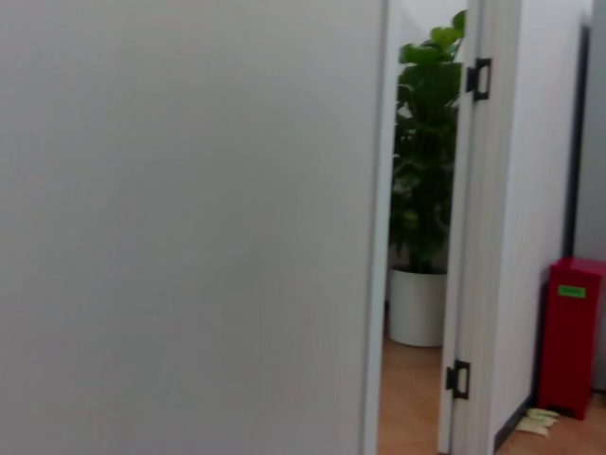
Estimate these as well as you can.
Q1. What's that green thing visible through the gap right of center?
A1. It's a leafy potted plant.

Q2. depth from camera for the white panel at pixel <180, 227>
Measure in inches.
A2. 25.5

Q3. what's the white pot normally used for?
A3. Holding a plant and its soil.

Q4. what is distance between pixel <50, 88> and pixel <241, 270>
Measure in inches.
A4. 12.7

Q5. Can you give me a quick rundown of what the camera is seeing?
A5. A plain pale panel fills most of the left side, with a narrow opening to its right showing a leafy plant in a white pot. Further right there's a white frame with dark metal fittings and a wall. A red box-like object stands on the brown floor at the far right, with some small pale items by its base.

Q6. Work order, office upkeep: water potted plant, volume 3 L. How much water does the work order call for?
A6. The work order calls for 3 L of water.

Q7. Distance of pixel <50, 88> from camera < 11 inches?
A7. No.

Q8. For this image, is the potted plant at pixel <427, 141> less than 44 inches away from the camera?
A8. No.

